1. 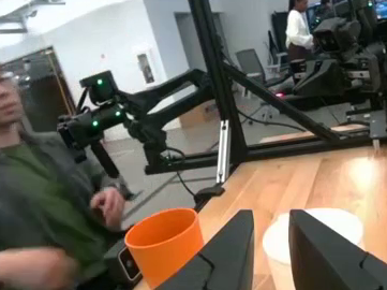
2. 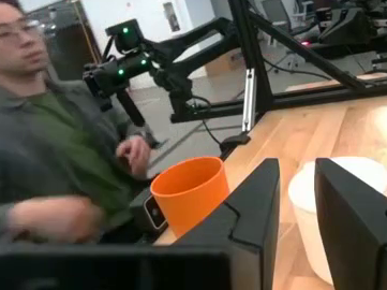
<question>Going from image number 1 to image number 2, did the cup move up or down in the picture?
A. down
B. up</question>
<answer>B. up</answer>
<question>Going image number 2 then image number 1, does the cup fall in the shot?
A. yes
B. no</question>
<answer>A. yes</answer>
